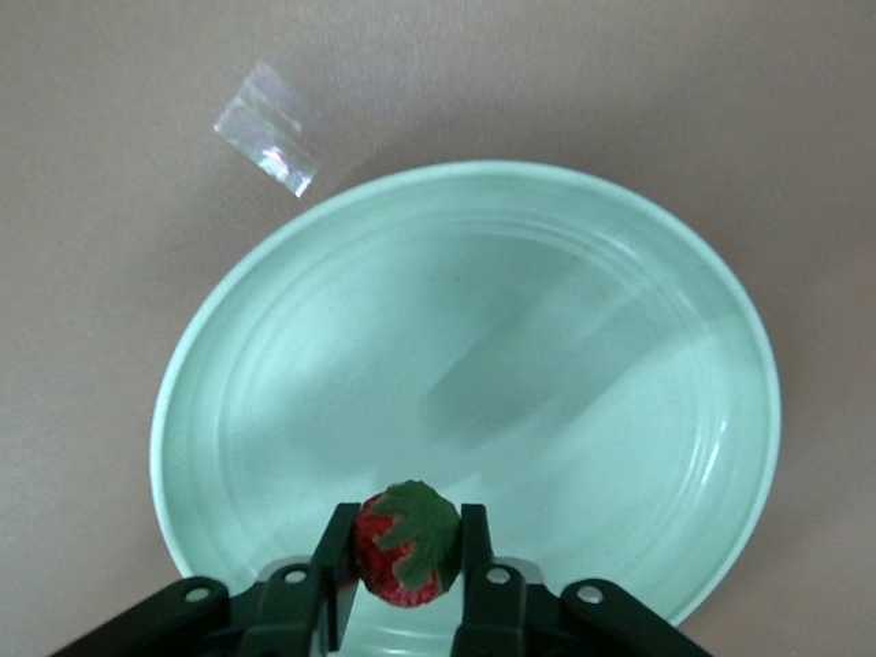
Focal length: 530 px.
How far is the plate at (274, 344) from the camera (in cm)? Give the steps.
Actual size ~ 18.3 cm
Edge pixels: (169, 360), (779, 408)
Size in the image = sqrt((779 - 169)**2 + (408 - 360)**2) = 612 px
Depth = focal length * actual size / size in the image = 530 * 18.3 / 612 = 15.8 cm
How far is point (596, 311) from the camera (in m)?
0.171
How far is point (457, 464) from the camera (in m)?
0.186
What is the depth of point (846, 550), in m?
0.224
